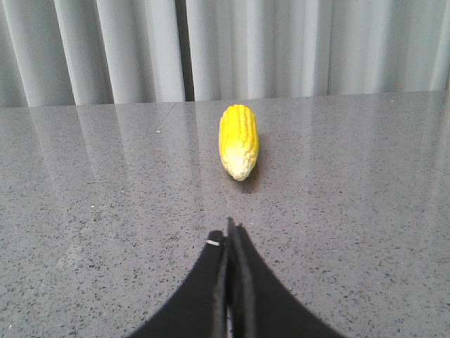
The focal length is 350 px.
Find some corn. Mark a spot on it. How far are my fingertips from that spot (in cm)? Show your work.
Where the fingertips would meet: at (231, 256), depth ≈ 11.7 cm
Corn: at (239, 141), depth ≈ 37.0 cm
Ahead = object depth - fingertip depth = 37.0 - 11.7 = 25.3 cm
Right of the fingertips ≈ 1.5 cm
Down from the fingertips ≈ -5.3 cm
Total distance = √(ahead² + right² + down²) = √(25.3² + 1.5² + (-5.3)²) = 25.9 cm
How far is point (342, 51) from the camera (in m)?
0.694
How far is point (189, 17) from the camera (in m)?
0.677
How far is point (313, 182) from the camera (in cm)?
36.1
